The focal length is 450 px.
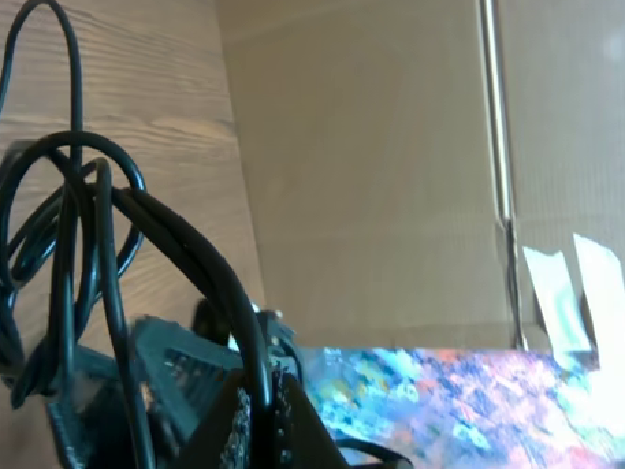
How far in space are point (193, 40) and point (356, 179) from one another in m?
0.35

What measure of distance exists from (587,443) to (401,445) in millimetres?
307

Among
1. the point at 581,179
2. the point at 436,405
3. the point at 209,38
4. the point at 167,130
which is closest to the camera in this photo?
the point at 167,130

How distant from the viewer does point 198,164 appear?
682mm

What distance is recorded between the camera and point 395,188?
0.76 metres

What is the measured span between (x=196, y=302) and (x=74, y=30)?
0.38m

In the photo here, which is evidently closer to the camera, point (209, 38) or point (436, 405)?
point (209, 38)

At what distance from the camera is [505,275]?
2.438 feet

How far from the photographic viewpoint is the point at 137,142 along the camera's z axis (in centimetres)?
54.7

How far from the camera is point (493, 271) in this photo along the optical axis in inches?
29.42

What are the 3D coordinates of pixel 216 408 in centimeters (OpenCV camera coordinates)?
(-1.6, 2.9, 7.3)

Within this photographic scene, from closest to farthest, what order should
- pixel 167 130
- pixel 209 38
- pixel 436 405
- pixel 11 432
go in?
1. pixel 11 432
2. pixel 167 130
3. pixel 209 38
4. pixel 436 405

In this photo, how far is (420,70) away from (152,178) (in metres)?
0.44

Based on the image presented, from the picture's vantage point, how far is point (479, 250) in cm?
74.6

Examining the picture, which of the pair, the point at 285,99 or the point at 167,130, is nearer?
the point at 167,130

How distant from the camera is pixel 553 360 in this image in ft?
2.51

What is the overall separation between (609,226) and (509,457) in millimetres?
439

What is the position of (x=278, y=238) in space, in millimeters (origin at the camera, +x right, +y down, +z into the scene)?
(-67, 8, 839)

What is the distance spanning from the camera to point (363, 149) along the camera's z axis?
2.488ft

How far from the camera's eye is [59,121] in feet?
1.42

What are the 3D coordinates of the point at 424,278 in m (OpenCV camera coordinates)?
(0.188, 0.075, 0.781)

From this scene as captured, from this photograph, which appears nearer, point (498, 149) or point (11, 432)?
point (11, 432)

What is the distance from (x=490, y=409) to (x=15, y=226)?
794mm
